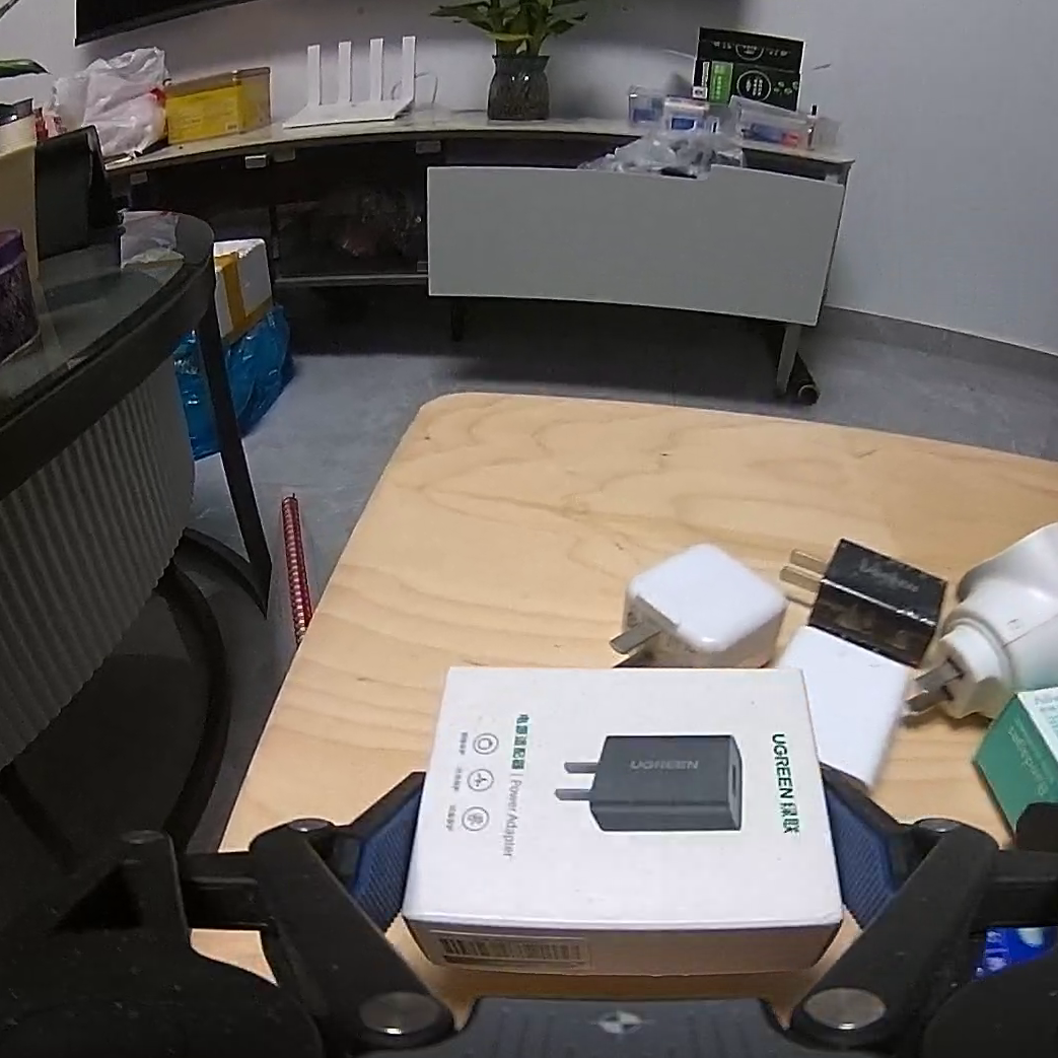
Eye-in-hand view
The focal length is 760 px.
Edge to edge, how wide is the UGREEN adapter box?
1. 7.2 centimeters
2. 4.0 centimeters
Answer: 1
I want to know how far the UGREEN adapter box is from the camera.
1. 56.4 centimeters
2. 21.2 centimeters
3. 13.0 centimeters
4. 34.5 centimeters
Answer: 3
